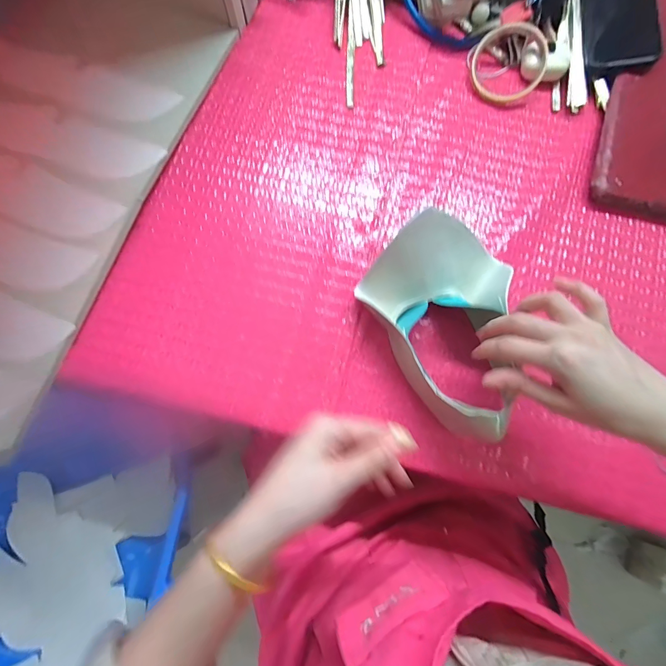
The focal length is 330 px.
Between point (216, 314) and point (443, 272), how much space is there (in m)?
0.243

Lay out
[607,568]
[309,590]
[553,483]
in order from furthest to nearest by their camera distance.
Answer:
[607,568]
[309,590]
[553,483]

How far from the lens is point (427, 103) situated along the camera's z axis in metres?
0.416

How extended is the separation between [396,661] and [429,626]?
37mm

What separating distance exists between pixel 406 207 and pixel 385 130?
0.346 feet

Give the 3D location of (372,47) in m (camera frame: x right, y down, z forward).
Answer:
(0.052, -0.371, 0.430)

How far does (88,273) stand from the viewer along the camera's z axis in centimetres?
35.8

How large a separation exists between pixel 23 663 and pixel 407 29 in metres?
1.113

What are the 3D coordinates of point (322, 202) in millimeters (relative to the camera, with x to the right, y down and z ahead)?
(-12, -151, 386)

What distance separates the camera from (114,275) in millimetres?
365

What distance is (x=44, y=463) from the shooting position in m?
0.601

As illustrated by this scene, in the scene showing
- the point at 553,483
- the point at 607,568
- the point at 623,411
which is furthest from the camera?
the point at 607,568

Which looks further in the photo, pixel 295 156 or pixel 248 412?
pixel 295 156

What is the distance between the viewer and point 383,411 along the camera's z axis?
1.106 feet

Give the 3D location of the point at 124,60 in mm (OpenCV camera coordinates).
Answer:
(-259, -338, 412)

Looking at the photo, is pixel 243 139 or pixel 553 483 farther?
pixel 243 139

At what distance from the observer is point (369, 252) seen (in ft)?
1.217

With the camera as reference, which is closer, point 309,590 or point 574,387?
point 574,387

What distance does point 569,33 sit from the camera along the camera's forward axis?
1.360 ft

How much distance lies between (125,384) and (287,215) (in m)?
0.251

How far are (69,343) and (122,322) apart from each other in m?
0.053

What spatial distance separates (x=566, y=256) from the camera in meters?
0.373

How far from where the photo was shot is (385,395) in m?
0.340
